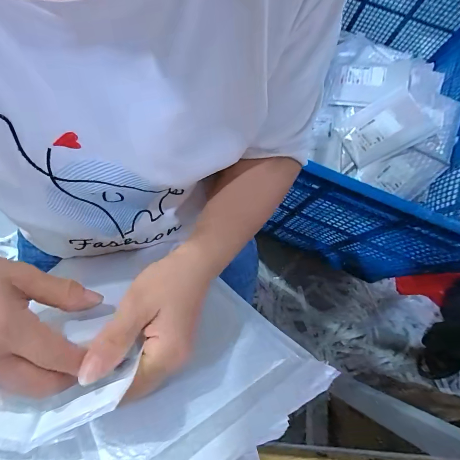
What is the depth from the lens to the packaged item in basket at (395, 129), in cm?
88.5
